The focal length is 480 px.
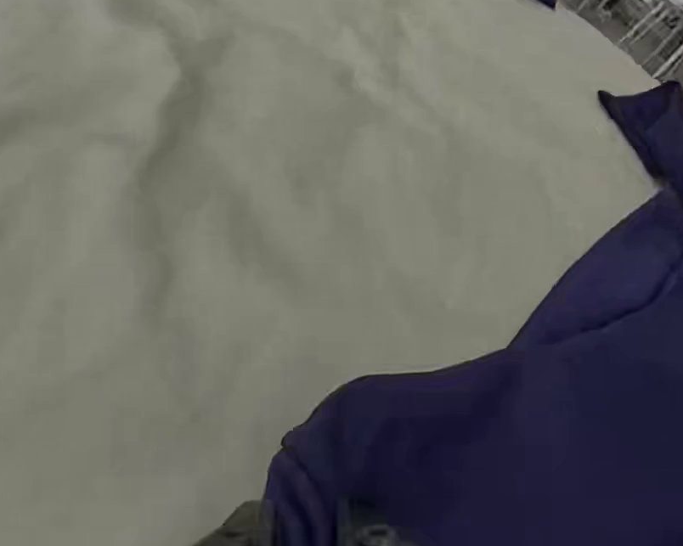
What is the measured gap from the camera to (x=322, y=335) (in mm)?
146

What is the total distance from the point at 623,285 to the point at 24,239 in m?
0.27

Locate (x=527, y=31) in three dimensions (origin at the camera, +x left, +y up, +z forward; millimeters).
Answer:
(-211, 272, 479)

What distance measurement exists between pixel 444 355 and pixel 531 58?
1.224 ft

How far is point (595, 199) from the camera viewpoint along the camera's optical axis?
0.29 metres

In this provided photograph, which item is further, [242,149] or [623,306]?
[623,306]

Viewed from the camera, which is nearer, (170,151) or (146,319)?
(146,319)

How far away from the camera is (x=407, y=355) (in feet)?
0.51

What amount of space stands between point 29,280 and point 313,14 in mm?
235

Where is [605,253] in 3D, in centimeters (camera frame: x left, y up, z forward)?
(-14.9, 1.3, 24.9)

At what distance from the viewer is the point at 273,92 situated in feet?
0.68

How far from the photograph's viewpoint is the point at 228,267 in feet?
0.48

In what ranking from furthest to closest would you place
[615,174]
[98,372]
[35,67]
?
1. [615,174]
2. [35,67]
3. [98,372]

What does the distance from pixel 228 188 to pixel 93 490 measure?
107 mm

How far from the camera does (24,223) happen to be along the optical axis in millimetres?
124

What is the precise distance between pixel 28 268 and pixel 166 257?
41mm

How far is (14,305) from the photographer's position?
11.1cm

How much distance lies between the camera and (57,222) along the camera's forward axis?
129 millimetres

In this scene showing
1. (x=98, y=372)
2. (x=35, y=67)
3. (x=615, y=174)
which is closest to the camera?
(x=98, y=372)

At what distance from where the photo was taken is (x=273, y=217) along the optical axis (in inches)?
6.47

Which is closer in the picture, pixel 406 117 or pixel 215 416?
pixel 215 416

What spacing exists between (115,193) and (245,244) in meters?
0.05

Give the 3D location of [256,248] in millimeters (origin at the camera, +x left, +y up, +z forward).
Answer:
(27, 8, 154)
